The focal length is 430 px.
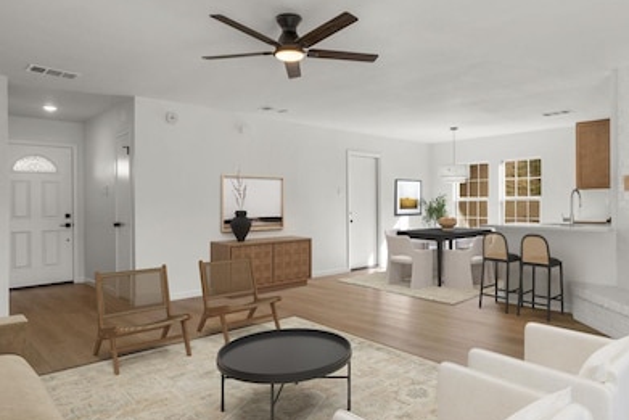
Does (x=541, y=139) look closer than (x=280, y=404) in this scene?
No

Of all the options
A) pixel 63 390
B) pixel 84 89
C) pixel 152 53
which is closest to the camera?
pixel 63 390

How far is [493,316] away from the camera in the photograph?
4.84 metres

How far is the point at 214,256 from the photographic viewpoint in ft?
20.9

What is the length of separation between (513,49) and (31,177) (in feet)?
23.6

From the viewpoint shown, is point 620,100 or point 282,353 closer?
point 282,353

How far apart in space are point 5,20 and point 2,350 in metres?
2.37

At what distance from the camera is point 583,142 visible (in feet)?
18.2

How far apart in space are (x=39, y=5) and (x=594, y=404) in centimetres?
398

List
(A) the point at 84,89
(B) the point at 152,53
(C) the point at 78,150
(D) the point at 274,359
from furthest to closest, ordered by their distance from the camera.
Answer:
(C) the point at 78,150 > (A) the point at 84,89 > (B) the point at 152,53 > (D) the point at 274,359

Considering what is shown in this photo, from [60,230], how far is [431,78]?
21.0ft

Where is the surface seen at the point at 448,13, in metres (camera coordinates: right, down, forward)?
(0.99, -1.43, 3.10)

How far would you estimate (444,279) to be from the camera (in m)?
6.60

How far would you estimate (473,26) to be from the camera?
3.32m

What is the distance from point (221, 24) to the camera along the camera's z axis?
3402 mm

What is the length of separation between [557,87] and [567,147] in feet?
10.5

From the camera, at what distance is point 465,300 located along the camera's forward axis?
5.59m

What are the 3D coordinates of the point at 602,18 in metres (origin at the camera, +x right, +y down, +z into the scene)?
(2.19, -1.45, 3.12)

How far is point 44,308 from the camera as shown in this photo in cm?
579

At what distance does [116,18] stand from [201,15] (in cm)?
65

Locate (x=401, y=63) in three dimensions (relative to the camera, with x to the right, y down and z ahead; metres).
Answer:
(0.88, -1.45, 4.25)

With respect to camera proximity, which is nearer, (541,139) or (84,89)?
(84,89)

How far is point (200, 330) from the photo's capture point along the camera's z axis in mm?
4337
